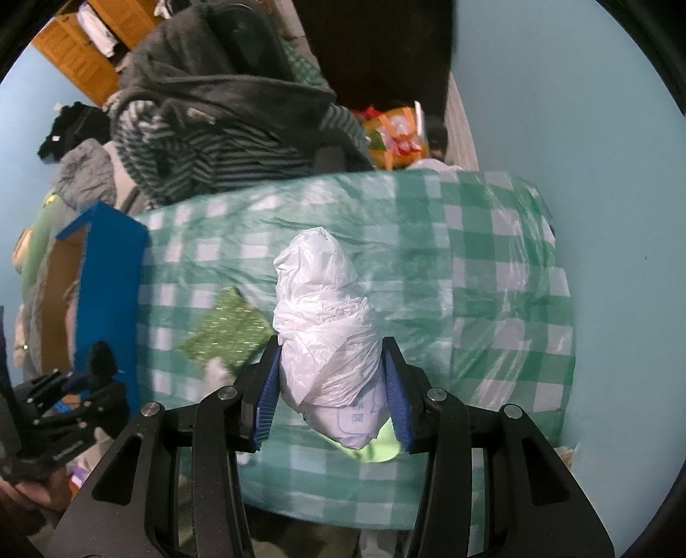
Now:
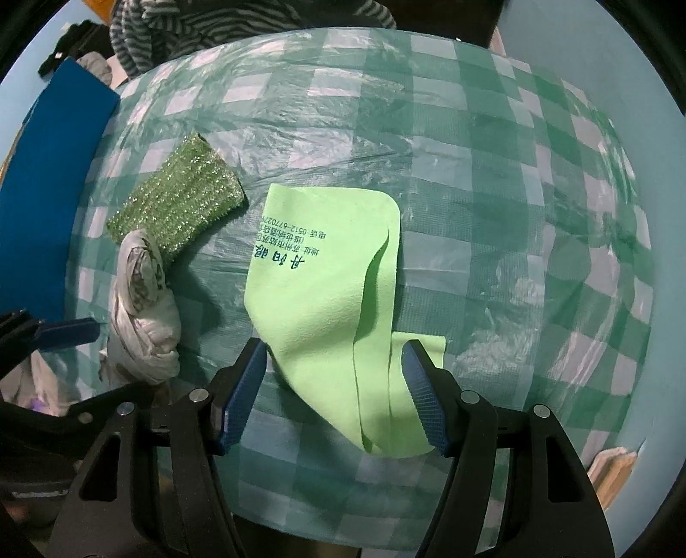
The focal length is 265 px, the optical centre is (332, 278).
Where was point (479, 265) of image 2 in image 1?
[409, 354]
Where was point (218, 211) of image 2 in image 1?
[261, 342]
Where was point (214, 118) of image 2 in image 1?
[240, 271]
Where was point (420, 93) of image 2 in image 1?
[369, 243]
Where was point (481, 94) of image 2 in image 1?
[412, 229]
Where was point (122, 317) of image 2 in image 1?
hidden
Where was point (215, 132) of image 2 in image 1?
[244, 284]
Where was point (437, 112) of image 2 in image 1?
[381, 257]
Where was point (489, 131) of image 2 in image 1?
[416, 262]
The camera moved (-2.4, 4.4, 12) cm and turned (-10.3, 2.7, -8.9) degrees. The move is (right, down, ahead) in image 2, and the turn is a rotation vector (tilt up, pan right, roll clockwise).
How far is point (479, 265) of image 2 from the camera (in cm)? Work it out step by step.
In image 1: (409, 354)
Lens distortion: too large to triangulate
Estimated depth ~ 12.0 cm
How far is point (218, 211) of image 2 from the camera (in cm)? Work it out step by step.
In image 1: (261, 342)
Lens distortion: too large to triangulate
Estimated depth ~ 13.9 cm
